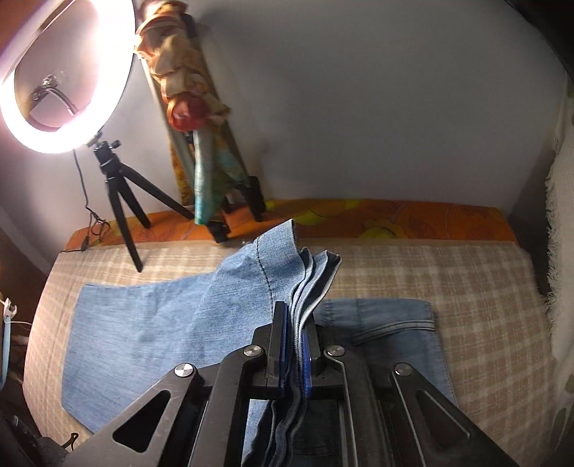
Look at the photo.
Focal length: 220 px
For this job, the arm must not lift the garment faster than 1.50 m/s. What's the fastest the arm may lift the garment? 1.50 m/s
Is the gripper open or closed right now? Closed on the fabric
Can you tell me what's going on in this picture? A black gripper is pinching a piece of blue denim clothing on a table covered with a beige checked cloth, with a lit ring light on a tripod behind it.
how far away is the black tripod at (116, 194) from the camera in this shot Approximately 0.253 m.
What's the straight distance from the black tripod at (116, 194) over to the point at (329, 166)? Approximately 0.323 m.
In the actual world, the point at (111, 230) is how far from the point at (366, 97)? Approximately 0.564 m.
